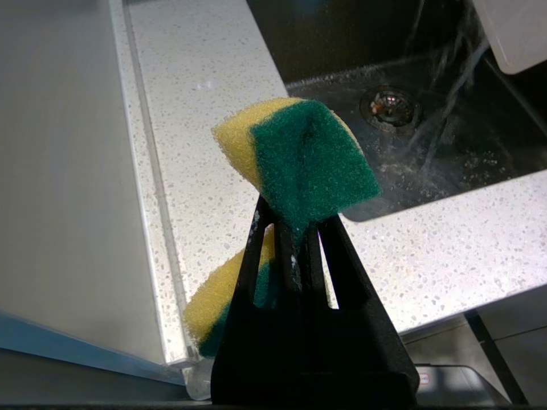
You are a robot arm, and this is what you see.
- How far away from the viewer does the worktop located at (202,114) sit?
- ~16.0 in
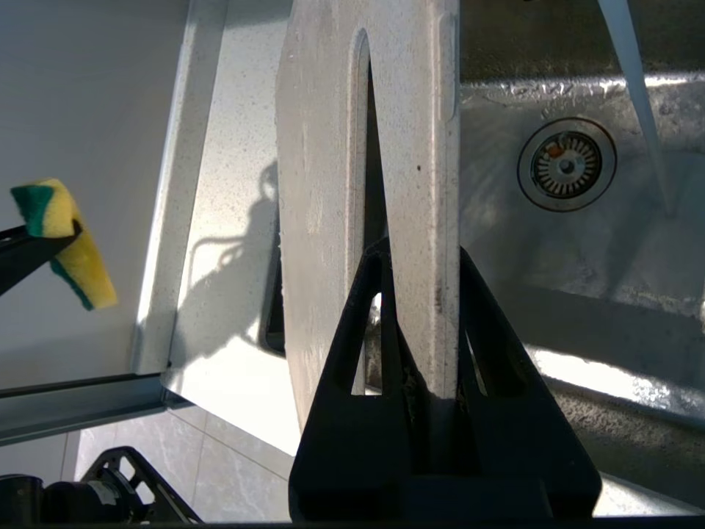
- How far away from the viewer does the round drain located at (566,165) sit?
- ~22.6 in
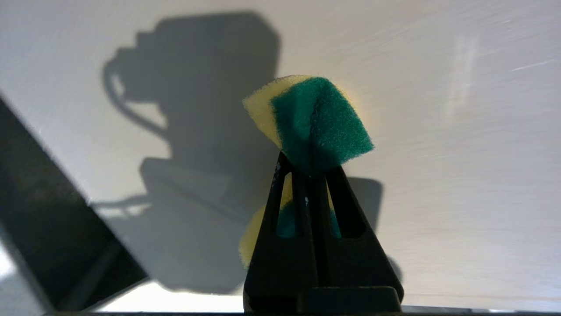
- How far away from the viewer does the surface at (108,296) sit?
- ~12.1 in
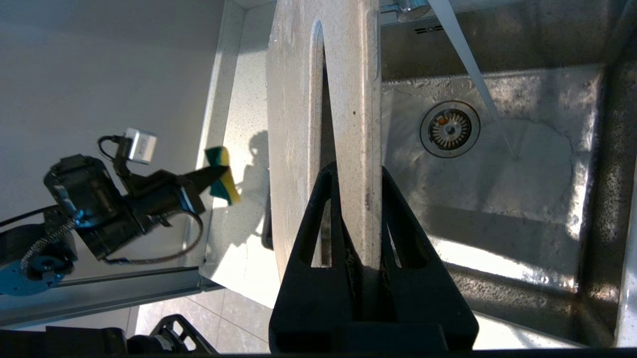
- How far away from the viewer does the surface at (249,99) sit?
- ~26.6 in
